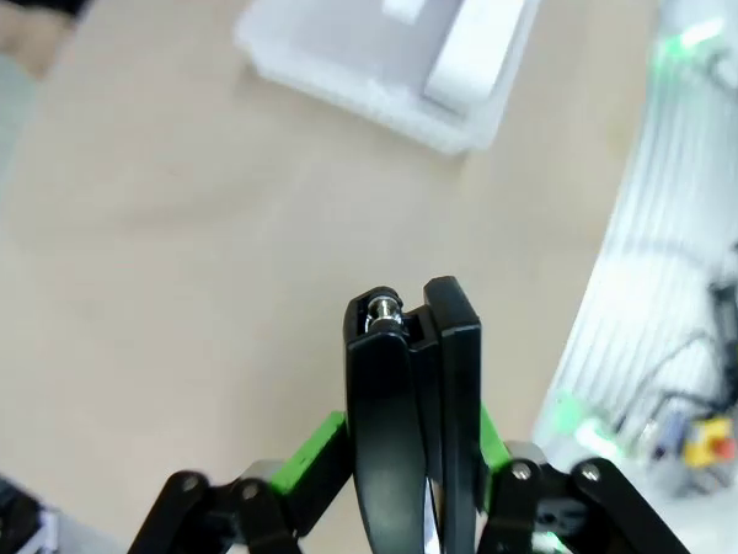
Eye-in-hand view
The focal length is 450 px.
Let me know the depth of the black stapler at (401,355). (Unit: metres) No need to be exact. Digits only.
0.11
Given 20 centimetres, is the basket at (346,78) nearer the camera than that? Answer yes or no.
no
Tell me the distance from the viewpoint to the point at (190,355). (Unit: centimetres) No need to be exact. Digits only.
37
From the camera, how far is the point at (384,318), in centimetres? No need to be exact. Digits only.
12
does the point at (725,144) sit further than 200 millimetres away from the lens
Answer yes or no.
yes
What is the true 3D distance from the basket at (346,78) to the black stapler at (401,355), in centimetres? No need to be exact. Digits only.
26
